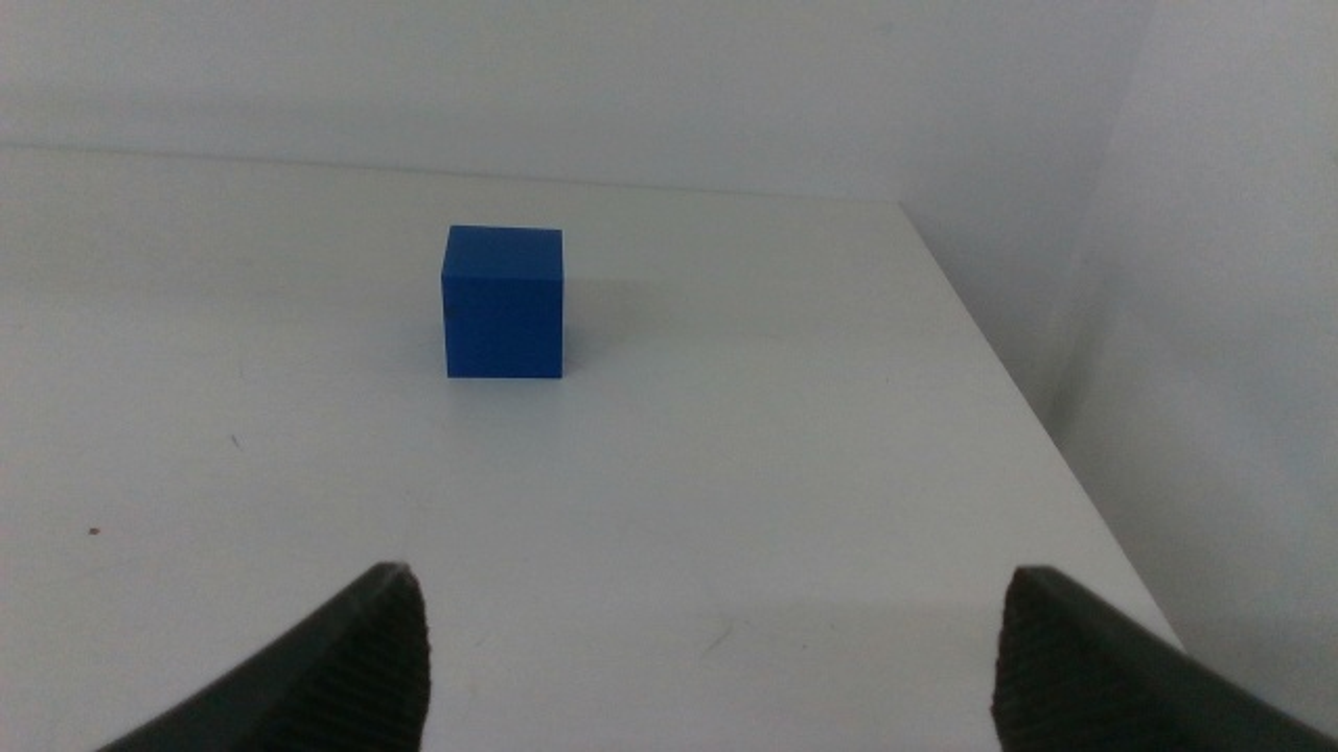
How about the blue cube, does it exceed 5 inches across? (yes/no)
No.
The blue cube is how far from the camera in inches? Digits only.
16.6
